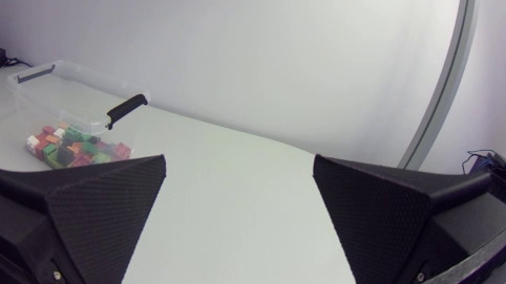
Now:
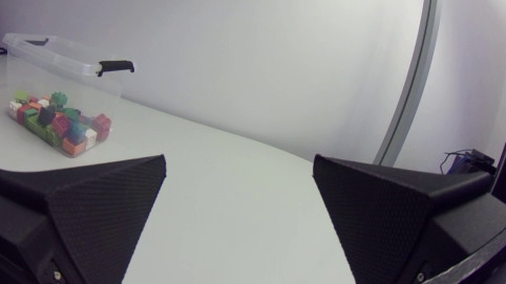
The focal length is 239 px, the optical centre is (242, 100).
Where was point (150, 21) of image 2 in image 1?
[165, 23]
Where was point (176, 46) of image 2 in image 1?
[194, 50]
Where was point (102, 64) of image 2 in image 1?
[111, 115]
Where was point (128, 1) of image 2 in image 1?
[139, 3]
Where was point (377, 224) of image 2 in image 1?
on the gripper
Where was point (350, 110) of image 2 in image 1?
[376, 112]
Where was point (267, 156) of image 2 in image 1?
[289, 165]
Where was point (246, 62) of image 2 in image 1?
[269, 65]
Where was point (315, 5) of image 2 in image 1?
[344, 2]
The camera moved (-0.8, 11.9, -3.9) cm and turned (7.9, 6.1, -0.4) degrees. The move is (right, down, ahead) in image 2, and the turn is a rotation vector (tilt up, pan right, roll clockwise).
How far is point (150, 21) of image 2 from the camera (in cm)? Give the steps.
Same point in image 1: (165, 23)
Lens distortion: too large to triangulate
Depth by eye ≈ 73.5 cm
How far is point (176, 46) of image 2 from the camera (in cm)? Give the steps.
Same point in image 1: (194, 50)
Lens distortion: small
With the camera's turn undone = (194, 50) rotated by (-7.9, -6.1, 0.4) degrees = (168, 82)
Shift in y = 82 - 46 = 36 px
Pixels from centre = 82 - 100 = -18 px
Depth = (focal length * move down - pixels from centre * move ahead) / shift = (239 * 11.9 - (-18) * (-3.9)) / 36 = (2844.1 - 70.2) / 36 = 2773.9 / 36 = 77.1 cm
